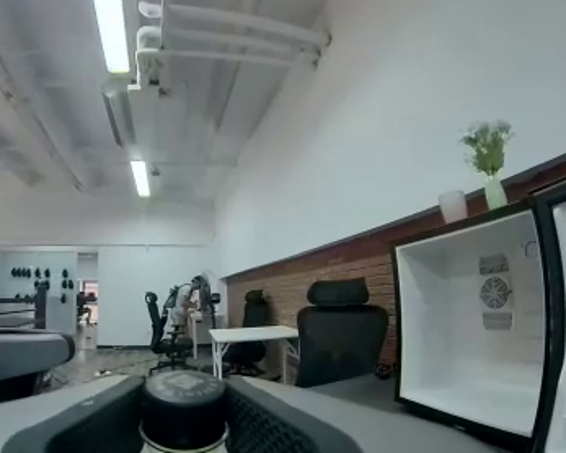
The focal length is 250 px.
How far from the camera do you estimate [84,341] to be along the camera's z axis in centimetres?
353.4

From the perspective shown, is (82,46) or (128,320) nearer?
(82,46)

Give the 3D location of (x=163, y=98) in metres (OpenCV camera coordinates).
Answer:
(-0.976, -1.197, 1.938)

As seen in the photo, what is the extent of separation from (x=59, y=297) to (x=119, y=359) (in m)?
2.308

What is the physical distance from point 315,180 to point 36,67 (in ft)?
10.109

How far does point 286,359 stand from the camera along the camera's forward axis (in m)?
2.486

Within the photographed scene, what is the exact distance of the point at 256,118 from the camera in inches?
116.46

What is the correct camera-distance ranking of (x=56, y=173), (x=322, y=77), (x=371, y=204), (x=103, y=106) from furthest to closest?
(x=56, y=173), (x=103, y=106), (x=322, y=77), (x=371, y=204)

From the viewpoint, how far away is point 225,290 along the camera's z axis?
4.916 metres

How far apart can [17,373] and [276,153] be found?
2.723 metres

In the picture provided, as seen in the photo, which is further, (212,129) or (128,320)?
(128,320)

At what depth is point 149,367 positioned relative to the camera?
9.391 ft

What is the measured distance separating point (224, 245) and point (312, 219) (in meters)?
2.834

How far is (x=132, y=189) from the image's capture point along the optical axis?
4.585m

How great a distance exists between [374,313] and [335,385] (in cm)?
51.7

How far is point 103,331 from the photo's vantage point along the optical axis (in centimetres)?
364.9

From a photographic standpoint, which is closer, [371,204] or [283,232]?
[371,204]

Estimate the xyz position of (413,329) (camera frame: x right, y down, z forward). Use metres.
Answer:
(0.396, 0.281, 0.700)

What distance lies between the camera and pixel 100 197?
13.918 ft

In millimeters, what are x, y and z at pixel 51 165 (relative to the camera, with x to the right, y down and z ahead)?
(-4216, -1375, 3268)

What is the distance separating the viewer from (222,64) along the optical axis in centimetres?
232.2

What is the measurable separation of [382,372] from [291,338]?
1.322 m

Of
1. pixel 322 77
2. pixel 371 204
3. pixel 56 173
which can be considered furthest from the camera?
pixel 56 173
